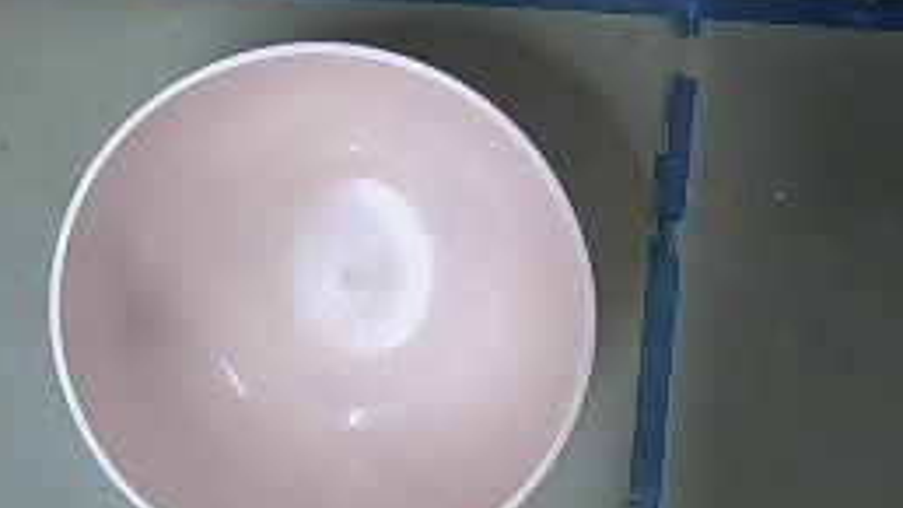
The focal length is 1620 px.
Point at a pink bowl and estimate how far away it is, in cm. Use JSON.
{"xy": [327, 282], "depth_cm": 50.2}
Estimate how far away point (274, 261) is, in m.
0.502
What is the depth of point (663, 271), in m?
0.501
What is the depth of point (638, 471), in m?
0.512
